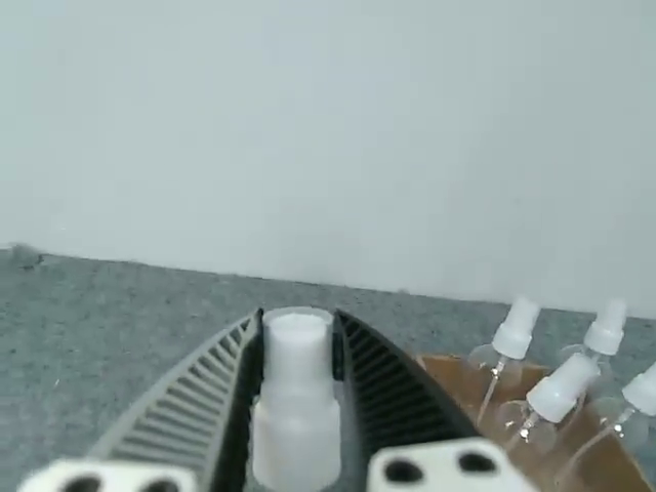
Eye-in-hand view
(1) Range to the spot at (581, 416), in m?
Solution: 0.396 metres.
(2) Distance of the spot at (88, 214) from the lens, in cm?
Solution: 45.9 centimetres from the camera.
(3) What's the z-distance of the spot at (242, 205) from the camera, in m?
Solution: Its depth is about 0.472 metres.
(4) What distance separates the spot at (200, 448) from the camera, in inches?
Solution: The spot at (200, 448) sits about 3.1 inches away.
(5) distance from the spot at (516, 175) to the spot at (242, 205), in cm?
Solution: The distance is about 28.9 centimetres.
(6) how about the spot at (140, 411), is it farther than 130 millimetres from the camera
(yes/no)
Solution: No.
